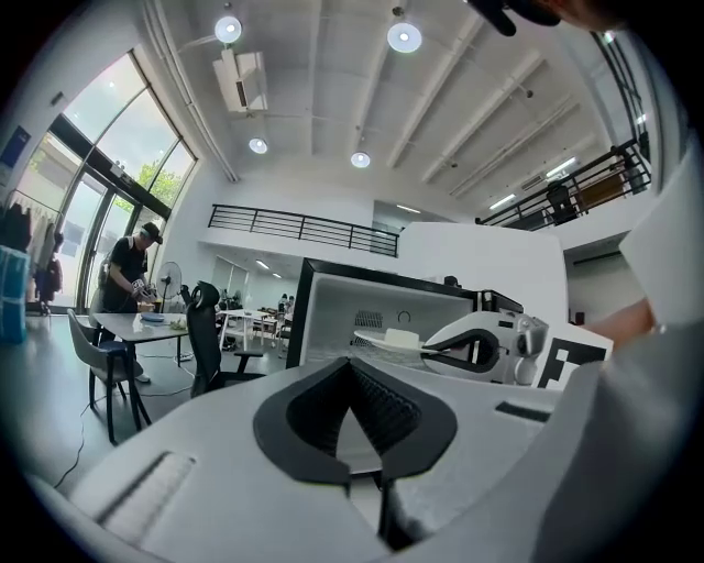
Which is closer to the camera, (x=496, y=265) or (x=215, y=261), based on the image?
(x=496, y=265)

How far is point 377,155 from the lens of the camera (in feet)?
15.558

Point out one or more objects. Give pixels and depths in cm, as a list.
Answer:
- fridge (330, 304): 46.7 cm

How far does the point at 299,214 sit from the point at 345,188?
67.94 inches

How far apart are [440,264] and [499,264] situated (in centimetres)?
118.0

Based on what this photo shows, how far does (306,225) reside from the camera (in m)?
4.661

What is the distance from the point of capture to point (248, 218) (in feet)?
14.192

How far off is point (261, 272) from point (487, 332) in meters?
6.341

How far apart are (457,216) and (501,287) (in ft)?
16.901

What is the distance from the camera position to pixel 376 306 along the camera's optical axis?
50.7cm

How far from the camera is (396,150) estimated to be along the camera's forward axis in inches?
170.76

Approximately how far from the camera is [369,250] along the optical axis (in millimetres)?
5024

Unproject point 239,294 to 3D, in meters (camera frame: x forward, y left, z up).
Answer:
(5.107, 3.875, -0.554)

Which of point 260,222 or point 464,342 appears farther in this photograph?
point 260,222

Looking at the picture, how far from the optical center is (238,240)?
4217 millimetres

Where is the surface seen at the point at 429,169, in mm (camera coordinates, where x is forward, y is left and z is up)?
(4903, -2744, 3808)

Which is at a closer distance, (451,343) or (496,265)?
(451,343)

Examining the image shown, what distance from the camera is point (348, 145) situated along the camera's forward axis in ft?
14.336
